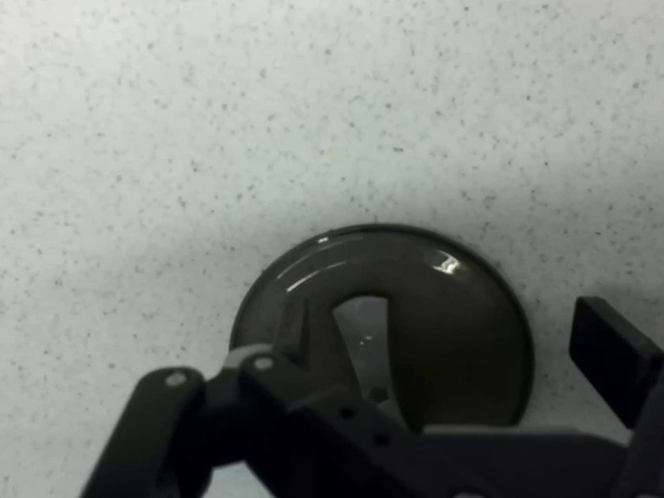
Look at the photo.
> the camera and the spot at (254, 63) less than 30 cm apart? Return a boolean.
True
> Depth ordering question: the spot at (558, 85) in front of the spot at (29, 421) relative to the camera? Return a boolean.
True
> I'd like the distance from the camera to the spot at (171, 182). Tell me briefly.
The distance between the lens and the spot at (171, 182) is 17.9 cm.
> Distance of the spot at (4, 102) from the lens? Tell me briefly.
The depth of the spot at (4, 102) is 17.6 cm.
